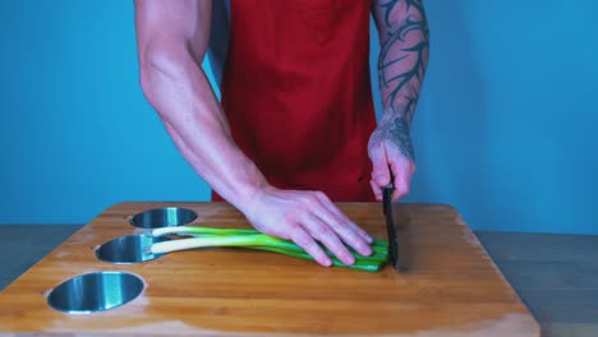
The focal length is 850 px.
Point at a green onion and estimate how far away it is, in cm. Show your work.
Pixel: (260, 244)
Endpoints: (150, 234), (387, 257)
Size in pixels = sqrt((387 - 150)**2 + (257 - 234)**2) = 238 px
Real size ~ 31.9 cm
Distance from the camera = focal length * real size / size in pixels = 850 * 31.9 / 238 = 113.9 cm
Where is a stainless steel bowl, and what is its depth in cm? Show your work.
Pixel: (95, 292)
Endpoints: (47, 300), (143, 285)
Size in pixels = sqrt((143 - 47)**2 + (300 - 285)**2) = 97 px
Real size ~ 12.2 cm
Distance from the camera = focal length * real size / size in pixels = 850 * 12.2 / 97 = 106.9 cm
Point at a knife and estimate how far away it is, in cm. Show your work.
Pixel: (390, 222)
Endpoints: (391, 174), (395, 268)
Size in pixels = sqrt((395 - 391)**2 + (268 - 174)**2) = 94 px
Real size ~ 13.5 cm
Distance from the camera = focal length * real size / size in pixels = 850 * 13.5 / 94 = 122.1 cm
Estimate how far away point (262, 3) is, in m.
1.394
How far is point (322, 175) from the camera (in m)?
1.485
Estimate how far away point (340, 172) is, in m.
1.488
